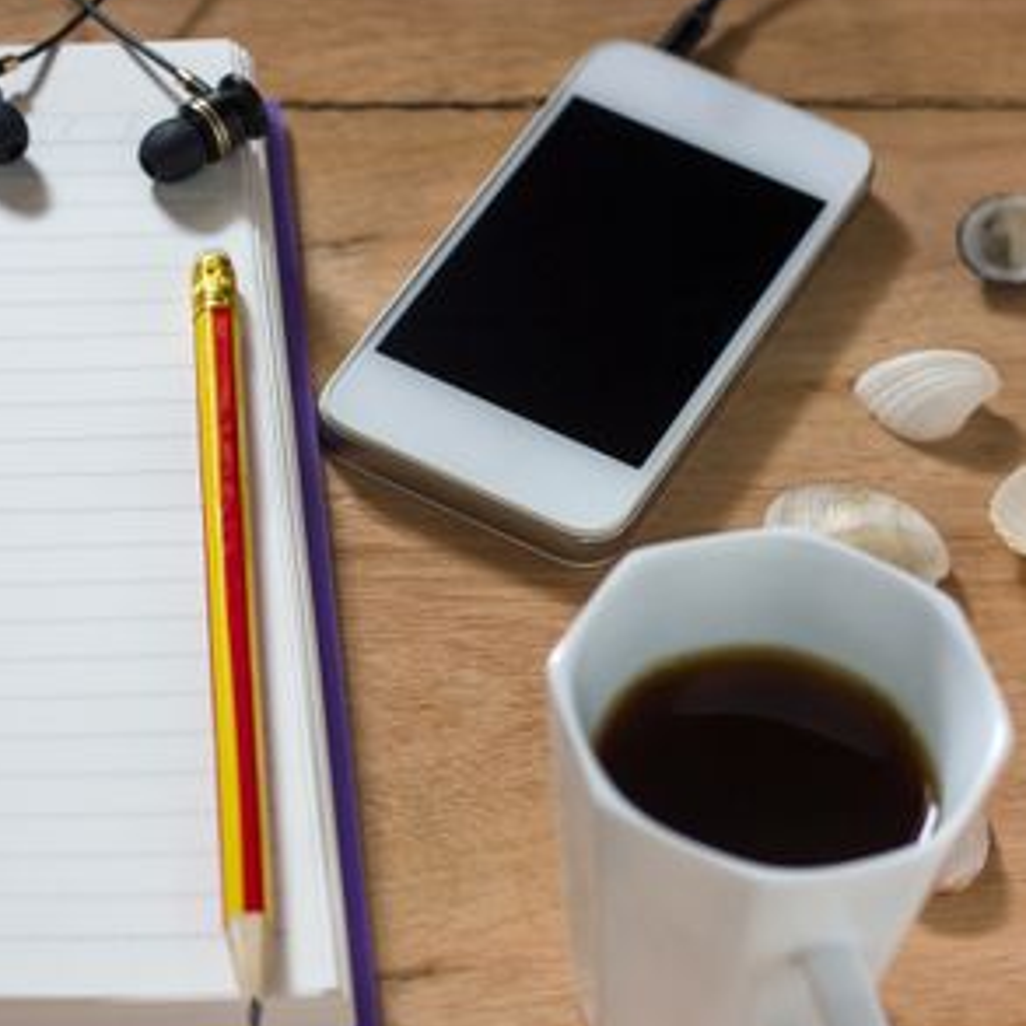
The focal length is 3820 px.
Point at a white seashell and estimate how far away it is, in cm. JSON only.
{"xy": [866, 523], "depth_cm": 76.3}
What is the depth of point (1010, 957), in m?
0.726
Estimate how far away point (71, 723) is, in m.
0.735
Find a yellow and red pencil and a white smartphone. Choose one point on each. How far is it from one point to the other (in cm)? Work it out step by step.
Yellow and red pencil: pixel (232, 618), depth: about 73.3 cm
White smartphone: pixel (597, 295), depth: about 78.4 cm
Gap in the image plane: about 10.1 cm
Depth gap = 78.4 - 73.3 = 5.1 cm
Distance = sqrt(gap in the image plane^2 + depth gap^2) = sqrt(10.1^2 + 5.1^2) = 11.3 cm
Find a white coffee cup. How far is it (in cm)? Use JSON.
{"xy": [723, 919], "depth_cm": 63.3}
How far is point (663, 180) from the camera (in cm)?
80.2
